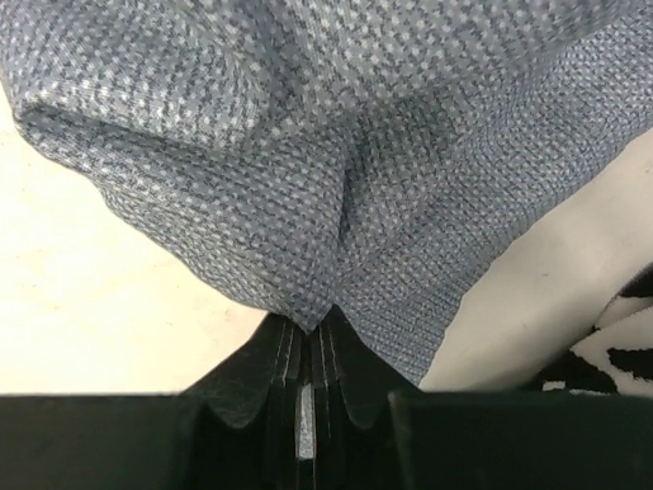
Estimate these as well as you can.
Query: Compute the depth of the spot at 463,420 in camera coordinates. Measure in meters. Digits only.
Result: 0.03
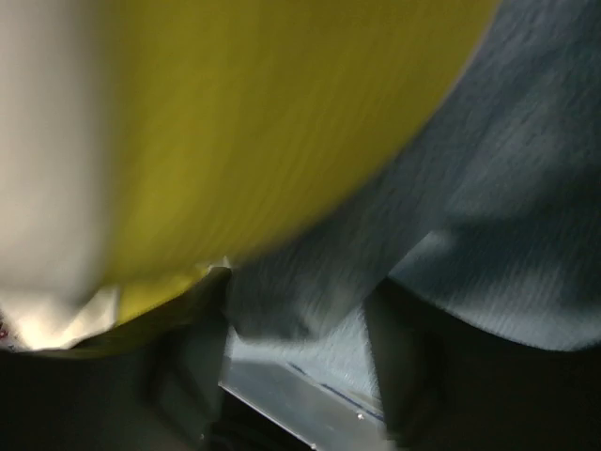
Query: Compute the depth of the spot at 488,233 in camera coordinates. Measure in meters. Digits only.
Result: 0.12
